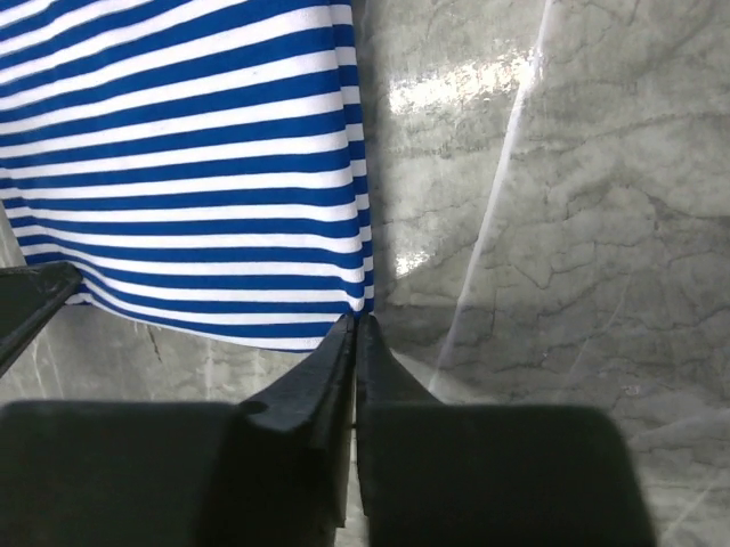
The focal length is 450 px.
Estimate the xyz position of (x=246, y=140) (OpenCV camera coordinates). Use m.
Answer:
(-0.039, -0.040, 0.136)

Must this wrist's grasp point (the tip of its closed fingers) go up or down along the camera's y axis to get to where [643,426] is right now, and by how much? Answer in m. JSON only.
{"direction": "down", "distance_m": 0.022}

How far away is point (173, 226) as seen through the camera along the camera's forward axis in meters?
0.167

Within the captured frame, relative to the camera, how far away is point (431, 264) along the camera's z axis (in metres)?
0.133

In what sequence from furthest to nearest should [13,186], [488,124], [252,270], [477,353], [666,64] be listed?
[13,186], [252,270], [477,353], [488,124], [666,64]

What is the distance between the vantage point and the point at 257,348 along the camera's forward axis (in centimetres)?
17.2

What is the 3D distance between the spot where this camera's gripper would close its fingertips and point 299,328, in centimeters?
2.2

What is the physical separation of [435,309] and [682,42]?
0.086 meters

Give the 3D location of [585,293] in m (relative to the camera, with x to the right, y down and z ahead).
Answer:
(0.054, 0.006, 0.113)

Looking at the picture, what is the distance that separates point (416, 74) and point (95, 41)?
11.5 cm

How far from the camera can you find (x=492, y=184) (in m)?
0.116

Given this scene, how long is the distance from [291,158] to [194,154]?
4.1 centimetres

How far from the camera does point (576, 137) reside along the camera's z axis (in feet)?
0.337

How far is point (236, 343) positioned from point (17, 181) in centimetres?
13.8

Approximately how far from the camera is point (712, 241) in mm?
96

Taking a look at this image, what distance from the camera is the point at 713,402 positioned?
10.6cm

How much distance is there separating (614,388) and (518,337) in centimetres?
2.7

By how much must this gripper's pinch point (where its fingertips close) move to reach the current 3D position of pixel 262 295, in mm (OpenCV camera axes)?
(-34, -10, 9)

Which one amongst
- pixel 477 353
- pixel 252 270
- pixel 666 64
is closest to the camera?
pixel 666 64

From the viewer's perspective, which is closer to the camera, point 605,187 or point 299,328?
point 605,187

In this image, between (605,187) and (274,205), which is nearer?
(605,187)

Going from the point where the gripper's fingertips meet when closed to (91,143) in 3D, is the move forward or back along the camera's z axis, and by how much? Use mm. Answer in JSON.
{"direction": "forward", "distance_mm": 23}

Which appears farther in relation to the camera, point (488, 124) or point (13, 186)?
point (13, 186)

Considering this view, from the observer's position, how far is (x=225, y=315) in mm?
171

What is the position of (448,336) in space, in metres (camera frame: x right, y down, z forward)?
(0.023, 0.020, 0.138)

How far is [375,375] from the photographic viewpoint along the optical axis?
93 mm
